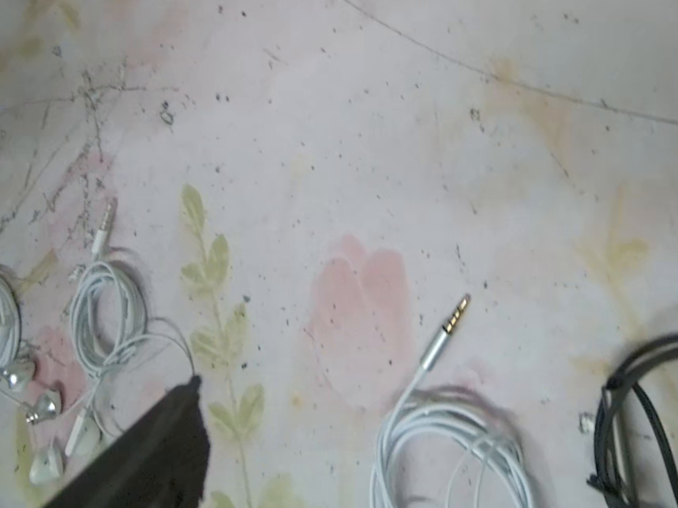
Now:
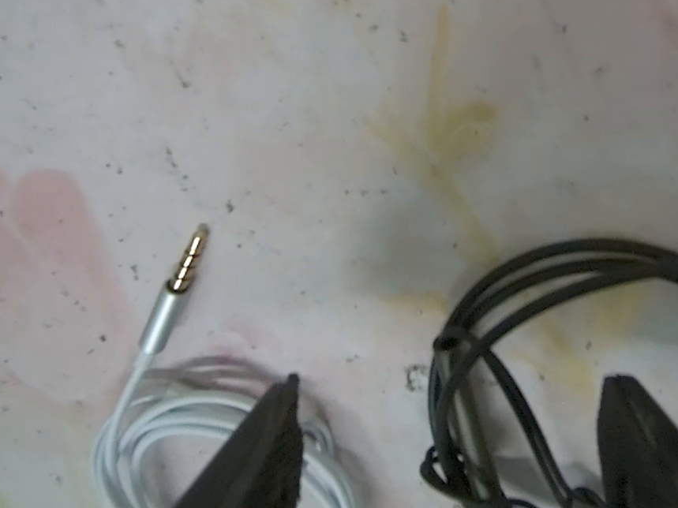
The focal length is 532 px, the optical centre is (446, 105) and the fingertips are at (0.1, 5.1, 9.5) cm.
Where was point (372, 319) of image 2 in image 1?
[561, 373]
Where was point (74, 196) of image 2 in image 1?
[399, 268]
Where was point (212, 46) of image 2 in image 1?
[493, 193]
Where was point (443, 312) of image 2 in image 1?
[607, 374]
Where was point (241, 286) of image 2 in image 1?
[482, 338]
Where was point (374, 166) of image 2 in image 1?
[573, 270]
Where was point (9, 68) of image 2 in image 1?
[385, 193]
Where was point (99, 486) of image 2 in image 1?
[369, 471]
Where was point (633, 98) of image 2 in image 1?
out of view
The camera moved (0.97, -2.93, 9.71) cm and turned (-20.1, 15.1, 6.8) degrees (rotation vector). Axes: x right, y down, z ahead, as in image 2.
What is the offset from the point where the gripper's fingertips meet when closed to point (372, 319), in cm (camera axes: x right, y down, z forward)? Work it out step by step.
Match in image 1: (561, 373)
Lens distortion: small, but non-square pixels can throw off triangulation
Estimated depth ≈ 11.9 cm
Right of the camera ≈ -1.7 cm
Down from the camera ≈ 4.5 cm
Offset = (right, down, depth) − fingertips = (-1.7, 4.5, 11.9) − (0.1, 5.1, 9.5) = (-1.8, -0.6, 2.4) cm
Between the fingers? no
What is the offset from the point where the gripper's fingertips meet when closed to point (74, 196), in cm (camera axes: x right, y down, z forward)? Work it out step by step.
Match in image 1: (399, 268)
Lens distortion: small
Corrected for the turn = (399, 268) rotated by (20.1, -15.1, -6.8) degrees = (265, 92)
Disparity in x = 265 − 74 = 191 px
Pixels from centre = 265 − 446 = -181 px
Depth = (focal length × move right − pixels from centre × move ahead) ÷ disparity = (532 × 0.97 − (-181) × 9.71) ÷ 191 = (516.04 − (-1757.51)) ÷ 191 = 2273.55 ÷ 191 = 11.9 cm
Right of the camera ≈ -8.4 cm
Down from the camera ≈ 1.9 cm
Offset = (right, down, depth) − fingertips = (-8.4, 1.9, 11.9) − (0.1, 5.1, 9.5) = (-8.5, -3.2, 2.4) cm
Between the fingers? no
